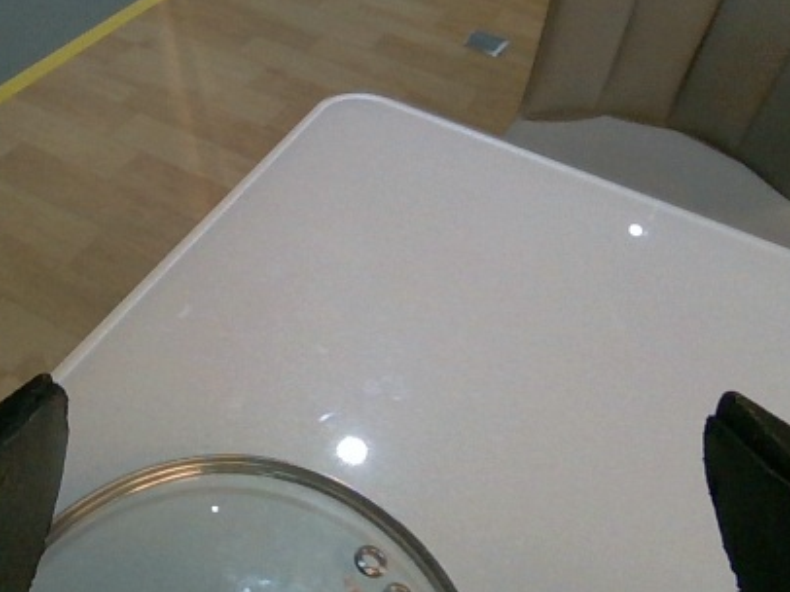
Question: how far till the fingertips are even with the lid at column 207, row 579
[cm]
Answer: 16.7

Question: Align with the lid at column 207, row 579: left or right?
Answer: left

